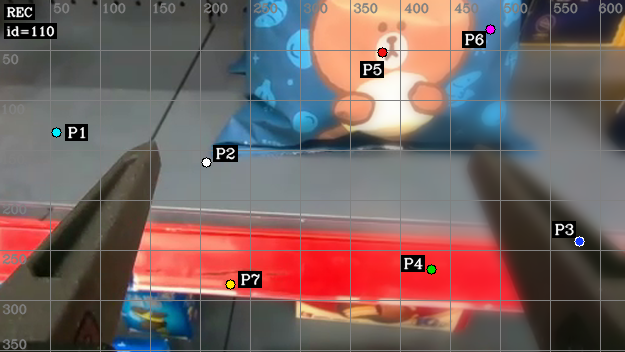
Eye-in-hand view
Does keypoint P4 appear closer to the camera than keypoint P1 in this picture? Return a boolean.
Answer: True
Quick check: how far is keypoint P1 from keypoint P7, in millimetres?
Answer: Looks like 172 mm.
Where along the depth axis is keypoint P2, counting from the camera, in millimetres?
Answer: The depth is 262 mm.
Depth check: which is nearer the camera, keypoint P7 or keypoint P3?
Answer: The nearer one is keypoint P3.
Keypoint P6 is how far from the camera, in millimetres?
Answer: I'd say 233 mm.
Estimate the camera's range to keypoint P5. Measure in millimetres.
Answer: 244 mm from the camera.
